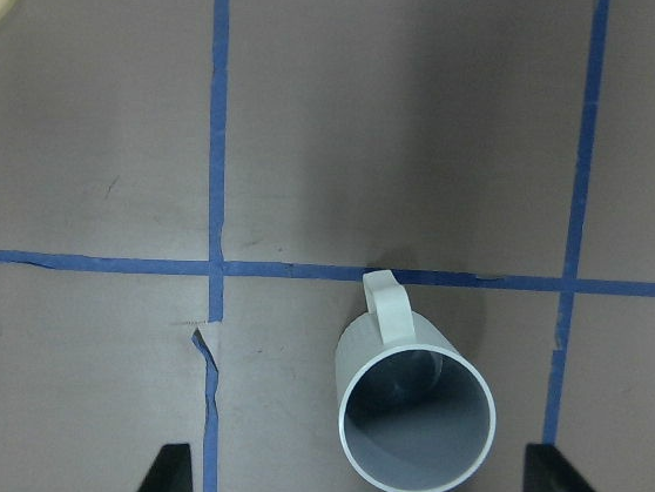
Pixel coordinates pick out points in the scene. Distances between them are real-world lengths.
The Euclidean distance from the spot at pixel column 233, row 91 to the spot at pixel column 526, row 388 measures 28.6 cm.
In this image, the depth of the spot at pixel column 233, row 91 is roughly 35.2 cm.
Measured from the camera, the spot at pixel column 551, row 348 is 38.3 cm away.
